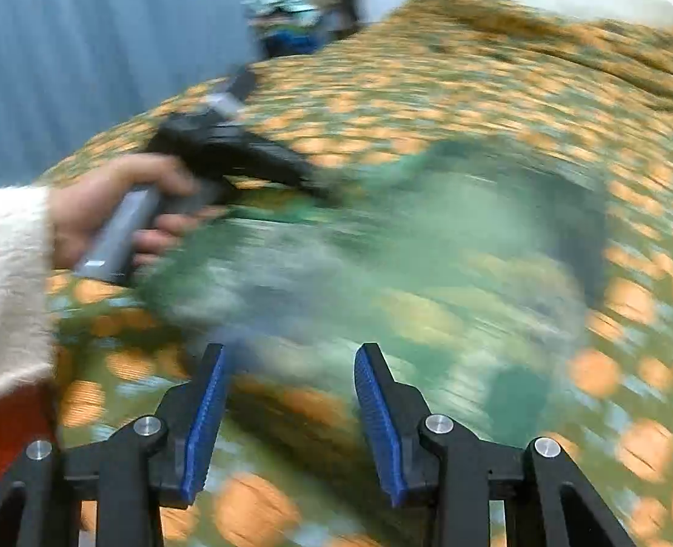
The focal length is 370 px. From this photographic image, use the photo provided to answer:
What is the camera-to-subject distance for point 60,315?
265 mm

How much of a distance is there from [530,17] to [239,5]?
136.8cm

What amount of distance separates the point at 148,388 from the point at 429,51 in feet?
3.70

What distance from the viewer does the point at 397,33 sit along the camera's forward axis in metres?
1.21

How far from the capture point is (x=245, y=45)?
1613 millimetres

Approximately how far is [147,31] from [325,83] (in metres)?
1.06

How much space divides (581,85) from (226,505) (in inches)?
39.52

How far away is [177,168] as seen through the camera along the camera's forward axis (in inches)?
9.09

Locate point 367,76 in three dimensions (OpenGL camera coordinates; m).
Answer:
(0.083, 0.450, -0.775)

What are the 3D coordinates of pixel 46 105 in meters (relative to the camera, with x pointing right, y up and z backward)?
(-1.063, 0.626, -0.976)

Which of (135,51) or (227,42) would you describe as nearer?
(135,51)

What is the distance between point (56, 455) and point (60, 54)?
155.5cm

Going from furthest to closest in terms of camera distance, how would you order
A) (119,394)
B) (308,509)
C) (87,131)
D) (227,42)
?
1. (227,42)
2. (87,131)
3. (119,394)
4. (308,509)

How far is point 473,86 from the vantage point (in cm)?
67.0

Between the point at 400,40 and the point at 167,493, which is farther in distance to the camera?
the point at 400,40

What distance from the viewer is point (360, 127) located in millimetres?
543

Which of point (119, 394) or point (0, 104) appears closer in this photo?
point (119, 394)

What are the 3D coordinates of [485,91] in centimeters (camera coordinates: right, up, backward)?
(30.8, 35.3, -64.2)

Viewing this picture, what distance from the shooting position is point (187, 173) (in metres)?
0.24

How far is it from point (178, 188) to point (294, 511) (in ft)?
0.69

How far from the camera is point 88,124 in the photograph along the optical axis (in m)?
1.15

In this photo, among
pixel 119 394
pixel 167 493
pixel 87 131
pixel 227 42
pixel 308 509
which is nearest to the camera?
pixel 167 493

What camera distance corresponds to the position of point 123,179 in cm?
21.7
